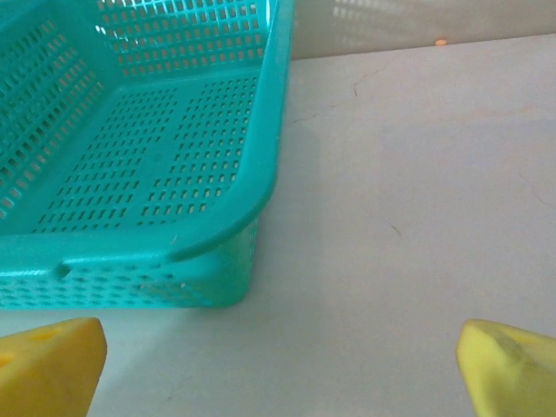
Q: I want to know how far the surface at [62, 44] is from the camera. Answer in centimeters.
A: The surface at [62, 44] sits about 35.6 cm away.
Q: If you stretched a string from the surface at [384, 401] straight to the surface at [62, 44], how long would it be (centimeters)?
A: That's roughly 41.5 cm.
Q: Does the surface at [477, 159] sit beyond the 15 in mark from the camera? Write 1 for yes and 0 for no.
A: 0
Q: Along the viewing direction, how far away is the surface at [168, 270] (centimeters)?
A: The camera is 14.0 cm from the surface at [168, 270].
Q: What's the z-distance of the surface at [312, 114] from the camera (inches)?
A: 12.6 in.
